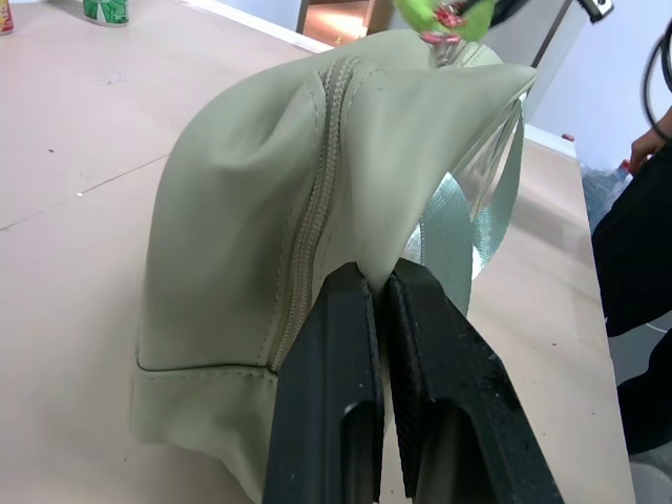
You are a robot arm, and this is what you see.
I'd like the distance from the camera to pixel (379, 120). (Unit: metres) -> 0.100 m
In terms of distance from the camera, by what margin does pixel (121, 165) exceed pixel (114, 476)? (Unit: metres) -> 0.161 m
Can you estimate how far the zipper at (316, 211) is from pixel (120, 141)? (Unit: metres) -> 0.313 m
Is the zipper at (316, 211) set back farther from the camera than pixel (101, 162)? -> Nope
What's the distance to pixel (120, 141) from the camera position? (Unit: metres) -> 0.348 m
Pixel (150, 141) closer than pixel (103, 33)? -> Yep
